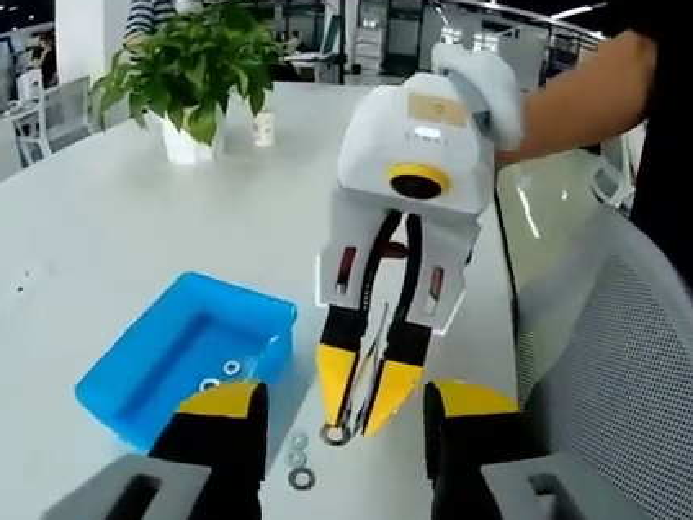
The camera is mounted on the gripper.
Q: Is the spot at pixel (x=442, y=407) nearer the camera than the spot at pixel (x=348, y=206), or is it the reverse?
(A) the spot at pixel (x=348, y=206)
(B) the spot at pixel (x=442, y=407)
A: (B) the spot at pixel (x=442, y=407)
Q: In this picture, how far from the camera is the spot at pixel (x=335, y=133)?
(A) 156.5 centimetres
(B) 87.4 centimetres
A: (B) 87.4 centimetres
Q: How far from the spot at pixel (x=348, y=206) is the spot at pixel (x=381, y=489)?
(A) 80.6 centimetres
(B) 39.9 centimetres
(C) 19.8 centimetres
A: (C) 19.8 centimetres
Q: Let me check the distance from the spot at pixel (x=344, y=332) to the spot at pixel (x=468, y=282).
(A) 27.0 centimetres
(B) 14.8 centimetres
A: (A) 27.0 centimetres
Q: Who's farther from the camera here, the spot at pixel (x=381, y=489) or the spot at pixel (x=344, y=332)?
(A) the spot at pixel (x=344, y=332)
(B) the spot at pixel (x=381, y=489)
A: (B) the spot at pixel (x=381, y=489)
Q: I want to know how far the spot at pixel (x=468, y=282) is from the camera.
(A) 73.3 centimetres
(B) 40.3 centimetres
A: (B) 40.3 centimetres
